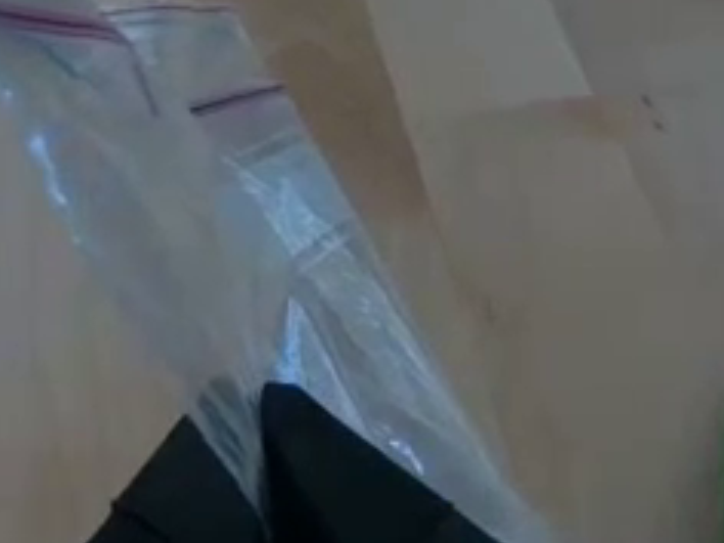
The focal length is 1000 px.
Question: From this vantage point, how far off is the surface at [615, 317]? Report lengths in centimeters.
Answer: 20.3

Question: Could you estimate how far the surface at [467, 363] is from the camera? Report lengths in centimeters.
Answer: 19.6

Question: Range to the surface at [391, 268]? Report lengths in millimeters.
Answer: 209

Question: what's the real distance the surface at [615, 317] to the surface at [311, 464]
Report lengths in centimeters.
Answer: 13.1

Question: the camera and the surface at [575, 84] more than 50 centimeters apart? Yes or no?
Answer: No

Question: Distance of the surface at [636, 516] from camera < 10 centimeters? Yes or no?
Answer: No

